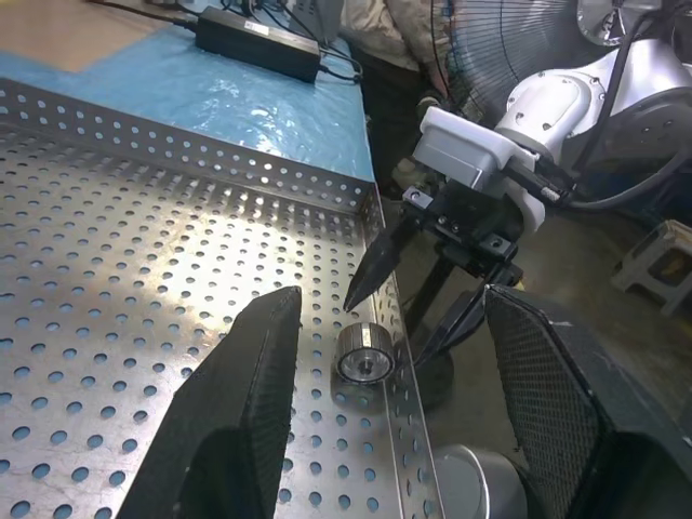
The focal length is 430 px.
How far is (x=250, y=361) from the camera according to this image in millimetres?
73

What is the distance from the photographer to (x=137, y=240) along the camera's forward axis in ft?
0.976

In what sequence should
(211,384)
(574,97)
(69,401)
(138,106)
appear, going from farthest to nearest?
1. (138,106)
2. (574,97)
3. (69,401)
4. (211,384)

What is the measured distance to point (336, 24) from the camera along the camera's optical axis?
1.034 m

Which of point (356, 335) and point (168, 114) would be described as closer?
point (356, 335)

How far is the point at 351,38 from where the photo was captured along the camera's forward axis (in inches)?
47.11

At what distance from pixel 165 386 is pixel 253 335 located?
0.166 metres

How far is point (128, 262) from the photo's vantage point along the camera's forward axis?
27.8 cm

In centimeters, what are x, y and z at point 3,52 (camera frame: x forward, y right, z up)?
(44.4, -36.2, 22.2)

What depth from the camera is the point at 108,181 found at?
33.5 cm

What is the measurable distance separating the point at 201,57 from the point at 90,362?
0.569 m

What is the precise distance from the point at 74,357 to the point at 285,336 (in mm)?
182

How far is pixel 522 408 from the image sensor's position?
8.3cm

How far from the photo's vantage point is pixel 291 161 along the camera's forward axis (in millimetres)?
391

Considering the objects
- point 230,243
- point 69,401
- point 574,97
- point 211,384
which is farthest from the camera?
point 230,243

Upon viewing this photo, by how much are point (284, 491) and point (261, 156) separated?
281mm

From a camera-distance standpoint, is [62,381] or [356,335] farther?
[356,335]

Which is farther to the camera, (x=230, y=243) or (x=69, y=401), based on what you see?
(x=230, y=243)

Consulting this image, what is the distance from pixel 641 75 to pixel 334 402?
272mm

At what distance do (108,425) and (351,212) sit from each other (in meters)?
0.287

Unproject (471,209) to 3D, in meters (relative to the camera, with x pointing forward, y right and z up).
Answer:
(0.265, 0.078, 0.033)

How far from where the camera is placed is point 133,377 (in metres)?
0.217

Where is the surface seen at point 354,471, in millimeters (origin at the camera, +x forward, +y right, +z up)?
(219, 4, -108)
